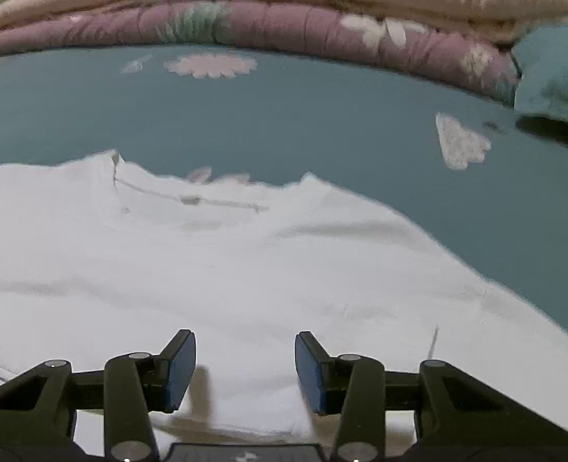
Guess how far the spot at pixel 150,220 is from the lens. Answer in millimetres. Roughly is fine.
The camera is 261 mm from the spot at pixel 150,220.
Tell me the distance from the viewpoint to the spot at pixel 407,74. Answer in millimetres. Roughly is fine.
Approximately 617 mm.
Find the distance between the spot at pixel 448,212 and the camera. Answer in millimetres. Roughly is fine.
That's 294 mm.
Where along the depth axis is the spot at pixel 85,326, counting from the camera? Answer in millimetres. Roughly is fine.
About 185 mm.
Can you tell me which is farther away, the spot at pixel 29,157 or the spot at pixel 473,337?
The spot at pixel 29,157 is further.
